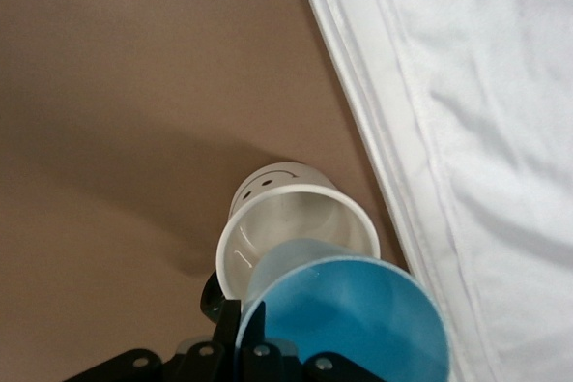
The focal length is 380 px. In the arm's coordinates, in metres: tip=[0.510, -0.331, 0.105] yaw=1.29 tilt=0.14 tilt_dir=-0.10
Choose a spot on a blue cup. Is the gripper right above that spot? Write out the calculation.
Blue cup: at (337, 300)
Spot straight below the gripper: (249, 235)
Gap right in the picture: about 0.047 m
Gap up in the picture: about -0.002 m
Picture right, in the arm's axes = (cos(yaw), sin(yaw)) = (cos(1.29), sin(1.29)) = (0.277, 0.961)
Picture up, in the arm's axes = (-sin(yaw), cos(yaw)) = (-0.961, 0.277)
Move = gap right * picture right + gap up * picture up = 0.047 * (0.277, 0.961) + (-0.002) * (-0.961, 0.277) = (0.015, 0.045) m
New position = tip + move = (0.510, -0.331) + (0.015, 0.045) = (0.525, -0.286) m
Distance to move = sqrt(0.015^2 + 0.045^2) = 0.047 m
Lined up (within 0.02 m)? 0.047 >= 0.02, so no
